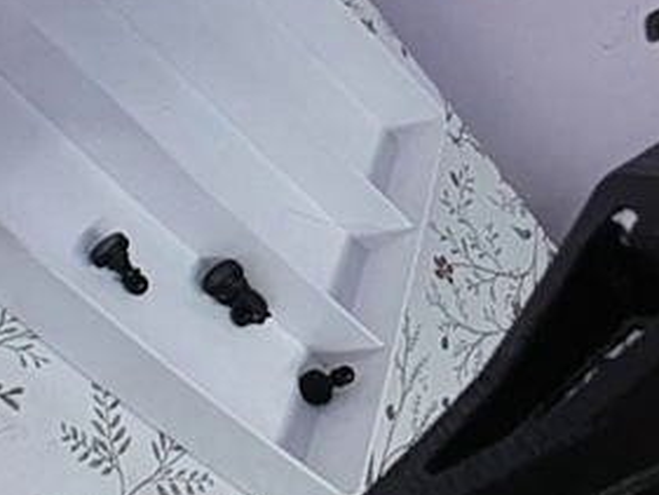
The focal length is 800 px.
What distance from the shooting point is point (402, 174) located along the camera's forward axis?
0.441m

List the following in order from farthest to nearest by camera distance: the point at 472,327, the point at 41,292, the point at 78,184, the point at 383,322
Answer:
1. the point at 472,327
2. the point at 383,322
3. the point at 78,184
4. the point at 41,292

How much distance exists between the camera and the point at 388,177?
44.9 cm

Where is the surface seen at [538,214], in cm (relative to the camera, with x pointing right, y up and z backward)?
(17.8, 2.7, -66.6)

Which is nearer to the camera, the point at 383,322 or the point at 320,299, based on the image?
the point at 320,299

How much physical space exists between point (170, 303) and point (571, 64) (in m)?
0.404

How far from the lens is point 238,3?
0.422 meters

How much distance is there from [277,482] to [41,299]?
0.108 m

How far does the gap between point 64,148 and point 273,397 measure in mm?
129

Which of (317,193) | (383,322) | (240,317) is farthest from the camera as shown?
(317,193)

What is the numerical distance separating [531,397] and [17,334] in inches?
7.51

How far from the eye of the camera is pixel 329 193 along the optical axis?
392 millimetres

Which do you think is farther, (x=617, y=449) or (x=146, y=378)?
(x=146, y=378)

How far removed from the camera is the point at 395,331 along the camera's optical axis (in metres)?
0.344

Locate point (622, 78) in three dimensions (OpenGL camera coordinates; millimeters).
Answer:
(225, 127, -575)

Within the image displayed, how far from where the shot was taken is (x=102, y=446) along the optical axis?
0.262m

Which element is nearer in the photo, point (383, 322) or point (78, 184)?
point (78, 184)

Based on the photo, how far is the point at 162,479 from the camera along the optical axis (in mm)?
273

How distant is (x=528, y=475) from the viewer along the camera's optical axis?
95 millimetres

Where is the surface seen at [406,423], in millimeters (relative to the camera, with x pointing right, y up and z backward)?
(37, -86, -383)

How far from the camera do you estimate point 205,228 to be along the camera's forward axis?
1.045 ft

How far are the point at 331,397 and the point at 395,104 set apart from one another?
7.78 inches

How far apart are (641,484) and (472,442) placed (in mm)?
30
